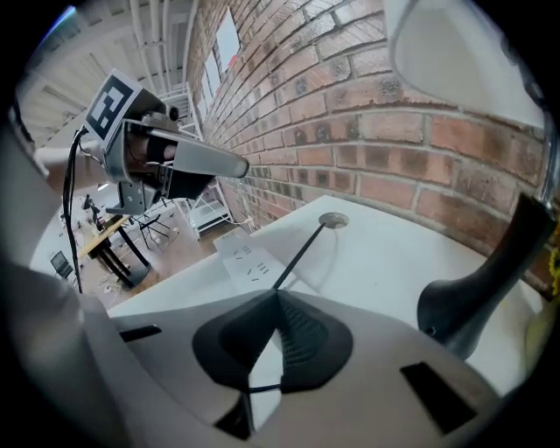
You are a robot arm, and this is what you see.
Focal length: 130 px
From where this photo was taken, how far away is pixel (206, 229)? Round it. Answer: 67 in.
Tell me: pixel (374, 269) or pixel (330, 231), which is nearer the camera? Answer: Pixel (374, 269).
Could you estimate how far pixel (190, 162) is from the camera? Round it. Answer: 4 in.
Need depth of pixel (248, 112) from the camera. Round it. Answer: 18 in.
I'm checking: pixel (293, 206) further than 40 in from the camera? Reply YES or NO. Answer: NO.
